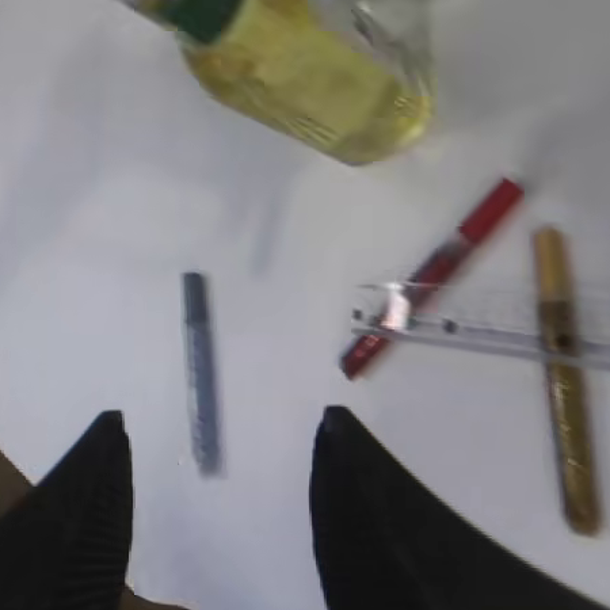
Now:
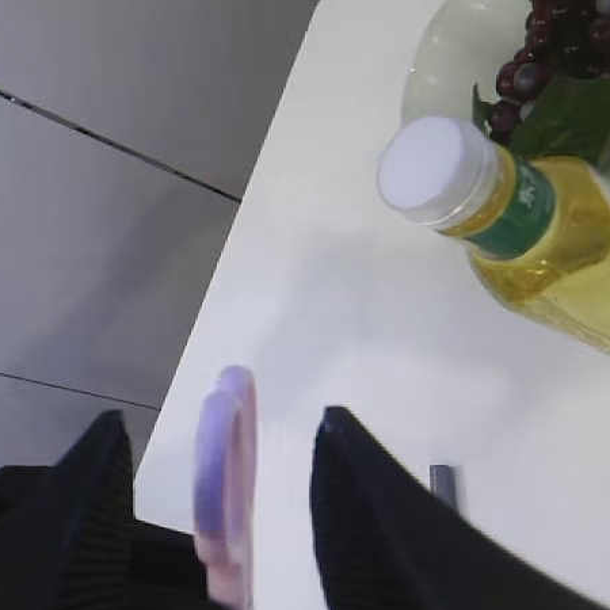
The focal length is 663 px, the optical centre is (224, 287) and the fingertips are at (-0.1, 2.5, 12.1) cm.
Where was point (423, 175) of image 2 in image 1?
out of view
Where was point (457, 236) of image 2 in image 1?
[152, 14]
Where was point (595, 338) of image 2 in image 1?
[309, 136]
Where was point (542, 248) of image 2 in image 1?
[241, 30]
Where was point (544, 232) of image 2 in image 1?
[239, 9]
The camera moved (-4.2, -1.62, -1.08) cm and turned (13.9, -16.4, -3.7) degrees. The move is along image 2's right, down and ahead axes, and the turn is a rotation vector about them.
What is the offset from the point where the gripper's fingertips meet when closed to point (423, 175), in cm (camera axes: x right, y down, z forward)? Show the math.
In image 1: out of view, so can't triangulate
Estimated depth ≈ 24.8 cm
Right of the camera = (x − centre x) × depth / focal length = (423 − 224) × 24.8 / 663 = 7.4 cm
Down from the camera = (y − centre y) × depth / focal length = (175 − 287) × 24.8 / 663 = -4.2 cm
From the fingertips = (right, down, depth) − fingertips = (7.4, -4.2, 24.8) − (-0.1, 2.5, 12.1) = (7.5, -6.7, 12.7) cm
Would the fingertips close on that exact spot? no
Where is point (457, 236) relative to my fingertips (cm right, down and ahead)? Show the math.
In image 1: (152, 14)
Lens distortion: small
With the camera's turn undone = (152, 14) rotated by (-13.9, 16.4, 3.7) degrees = (354, 189)
Shift in x = 354 − 457 = -103 px
Pixels from centre = 354 − 224 = 130 px
Depth = (focal length × move right − pixels from centre × move ahead) / shift = (663 × (-4.2) − 130 × (-1.08)) / (-103) = (-2784.6 − (-140.4)) / (-103) = -2644.2 / (-103) = 25.7 cm
Right of the camera = (x − centre x) × depth / focal length = (457 − 224) × 25.7 / 663 = 9.0 cm
Down from the camera = (y − centre y) × depth / focal length = (236 − 287) × 25.7 / 663 = -2.0 cm
From the fingertips = (right, down, depth) − fingertips = (9.0, -2.0, 25.7) − (-0.1, 2.5, 12.1) = (9.1, -4.5, 13.6) cm
Would the fingertips close on that exact spot? no
